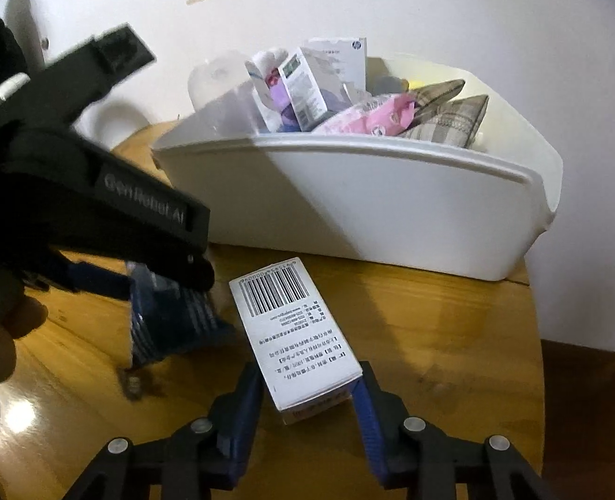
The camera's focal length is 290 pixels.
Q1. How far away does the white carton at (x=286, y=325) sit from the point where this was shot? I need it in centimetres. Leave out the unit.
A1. 11.1

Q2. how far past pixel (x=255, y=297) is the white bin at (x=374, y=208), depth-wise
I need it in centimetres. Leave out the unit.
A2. 3.0

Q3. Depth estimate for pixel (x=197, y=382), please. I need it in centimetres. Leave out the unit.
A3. 13.7

